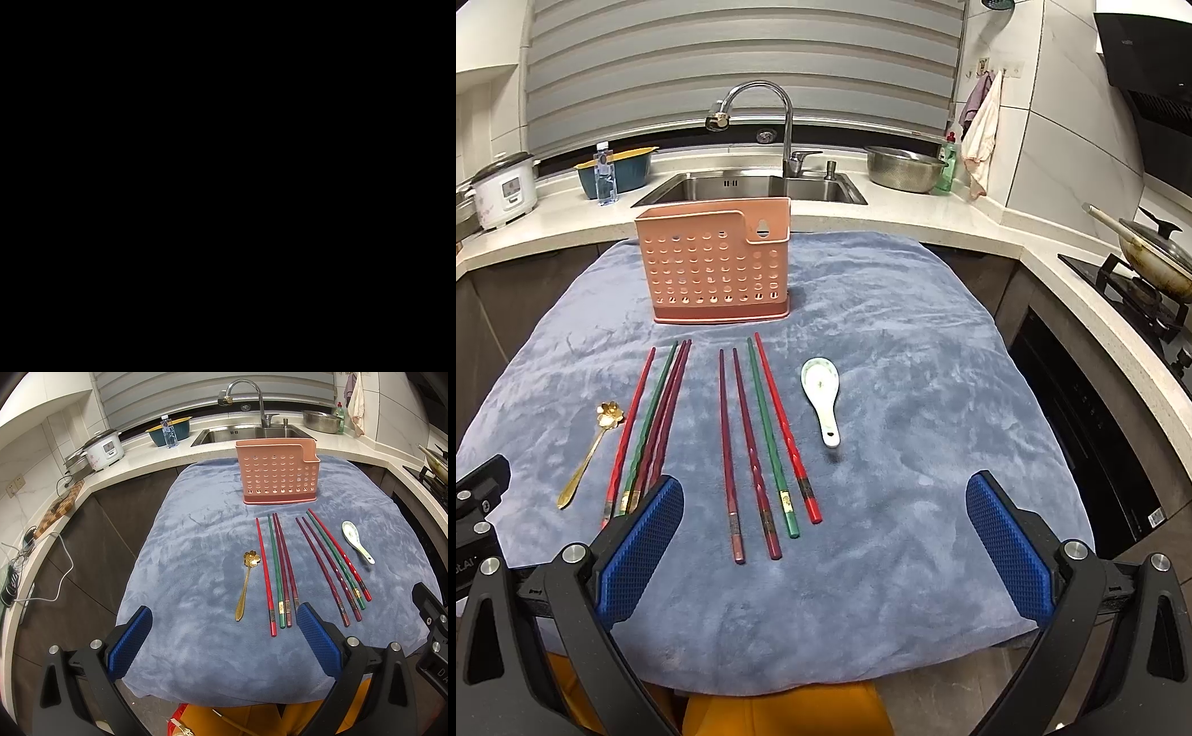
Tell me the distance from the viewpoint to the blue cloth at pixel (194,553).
I'd say 13.0 inches.
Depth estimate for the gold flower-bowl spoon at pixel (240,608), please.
Estimated at 9.9 inches.
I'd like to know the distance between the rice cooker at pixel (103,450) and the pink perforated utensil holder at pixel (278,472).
It comes to 39.7 inches.
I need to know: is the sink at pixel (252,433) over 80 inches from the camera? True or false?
false
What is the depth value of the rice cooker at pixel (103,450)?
Roughly 28.6 inches.
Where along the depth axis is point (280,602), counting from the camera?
Around 9.7 inches.
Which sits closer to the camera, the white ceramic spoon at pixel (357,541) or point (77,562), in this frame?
Pretty sure it's the white ceramic spoon at pixel (357,541).
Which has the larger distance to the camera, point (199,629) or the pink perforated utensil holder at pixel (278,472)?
The pink perforated utensil holder at pixel (278,472) lies farther out.
